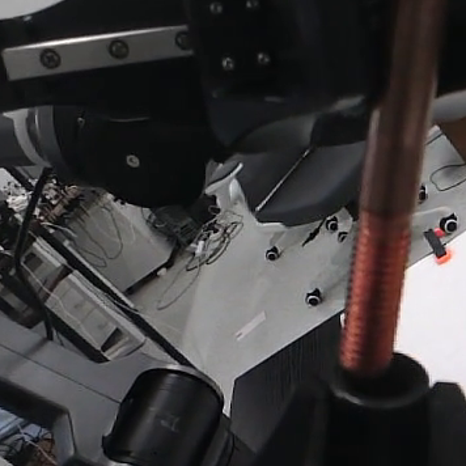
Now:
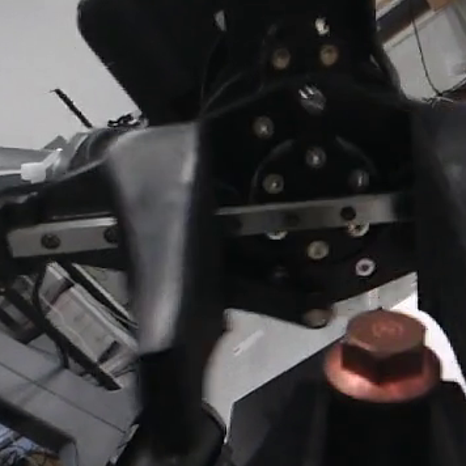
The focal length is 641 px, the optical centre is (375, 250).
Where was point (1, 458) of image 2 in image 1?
[9, 446]
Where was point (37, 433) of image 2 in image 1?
[29, 406]
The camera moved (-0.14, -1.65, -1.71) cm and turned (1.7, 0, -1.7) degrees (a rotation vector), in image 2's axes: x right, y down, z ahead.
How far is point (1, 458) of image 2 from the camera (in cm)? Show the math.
Same point in image 1: (9, 446)
Lens distortion: too large to triangulate
Depth by eye ≈ 273.9 cm
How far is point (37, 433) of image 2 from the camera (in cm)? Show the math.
Same point in image 1: (29, 406)
Lens distortion: small
With the camera's turn undone = (29, 406) rotated by (-1.7, 0, 1.7) degrees = (22, 416)
Shift in y = 416 − 433 = -17 px
Pixels from centre = 416 − 250 = 166 px
Depth = (focal length × move down − pixels from centre × move ahead) / shift = (641 × (-1.65) − 166 × (-1.71)) / (-17) = (-1057.65 − (-283.86)) / (-17) = -773.79 / (-17) = 45.5 cm
